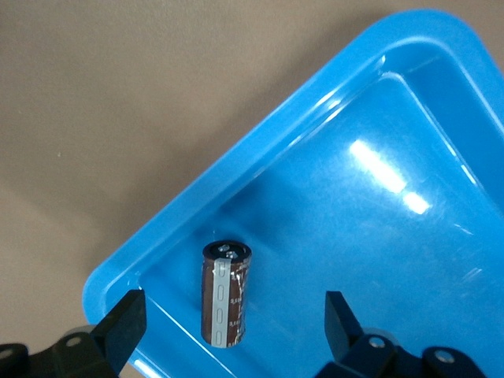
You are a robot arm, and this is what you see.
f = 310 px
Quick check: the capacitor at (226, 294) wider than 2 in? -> No
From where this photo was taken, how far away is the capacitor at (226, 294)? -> About 17.6 cm
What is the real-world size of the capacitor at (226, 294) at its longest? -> About 6.6 cm
